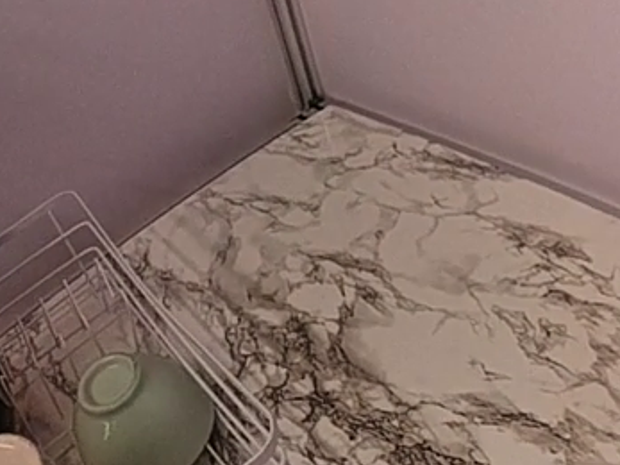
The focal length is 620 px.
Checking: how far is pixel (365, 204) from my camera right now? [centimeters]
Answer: Estimated at 63.6 centimeters.
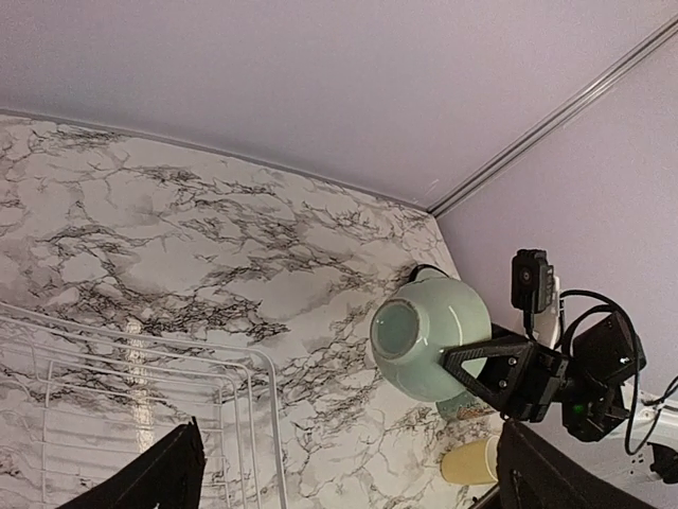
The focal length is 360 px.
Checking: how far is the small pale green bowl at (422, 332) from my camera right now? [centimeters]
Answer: Estimated at 26.7 centimeters.
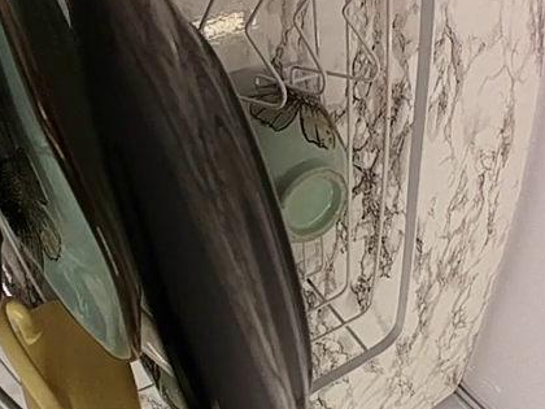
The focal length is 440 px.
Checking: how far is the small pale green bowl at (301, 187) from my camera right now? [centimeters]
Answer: Estimated at 26.2 centimeters.
